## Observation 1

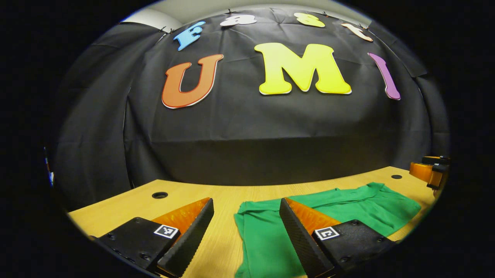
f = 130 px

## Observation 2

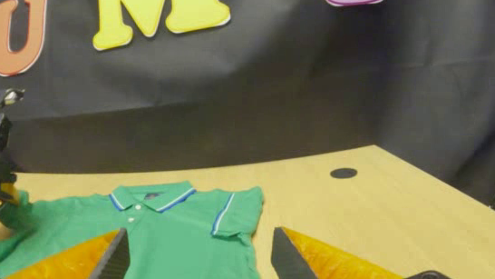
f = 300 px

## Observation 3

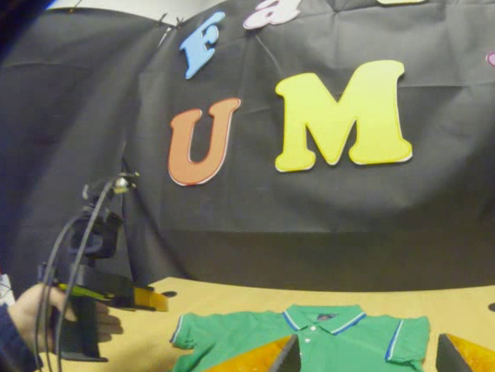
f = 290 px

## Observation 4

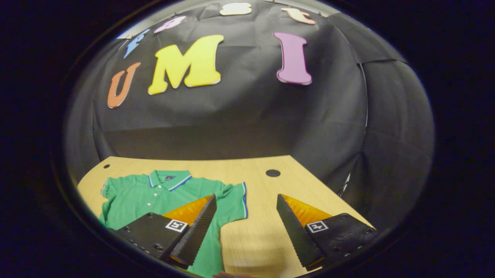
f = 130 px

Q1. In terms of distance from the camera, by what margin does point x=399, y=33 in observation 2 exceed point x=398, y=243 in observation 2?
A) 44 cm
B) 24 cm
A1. B

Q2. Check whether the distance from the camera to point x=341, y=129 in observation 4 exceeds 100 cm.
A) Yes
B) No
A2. B

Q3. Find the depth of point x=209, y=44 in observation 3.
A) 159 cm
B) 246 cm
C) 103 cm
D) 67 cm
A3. C

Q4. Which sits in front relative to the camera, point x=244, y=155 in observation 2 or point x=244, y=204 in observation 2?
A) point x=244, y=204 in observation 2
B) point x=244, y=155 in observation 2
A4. A

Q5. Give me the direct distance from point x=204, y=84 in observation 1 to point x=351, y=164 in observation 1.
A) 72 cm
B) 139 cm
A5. A

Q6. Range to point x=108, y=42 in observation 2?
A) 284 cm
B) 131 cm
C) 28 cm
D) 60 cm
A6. D

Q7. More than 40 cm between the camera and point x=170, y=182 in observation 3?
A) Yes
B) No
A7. A

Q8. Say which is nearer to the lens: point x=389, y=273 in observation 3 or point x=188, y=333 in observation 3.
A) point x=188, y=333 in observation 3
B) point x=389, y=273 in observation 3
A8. A

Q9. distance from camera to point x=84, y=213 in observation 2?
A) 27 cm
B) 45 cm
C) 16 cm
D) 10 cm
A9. B

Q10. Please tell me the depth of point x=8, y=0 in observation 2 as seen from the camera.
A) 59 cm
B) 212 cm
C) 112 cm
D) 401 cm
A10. A

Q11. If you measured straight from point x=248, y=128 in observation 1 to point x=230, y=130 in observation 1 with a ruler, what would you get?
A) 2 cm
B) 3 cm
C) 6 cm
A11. C

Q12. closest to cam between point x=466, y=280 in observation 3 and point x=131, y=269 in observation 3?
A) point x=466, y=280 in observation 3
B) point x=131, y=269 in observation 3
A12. A

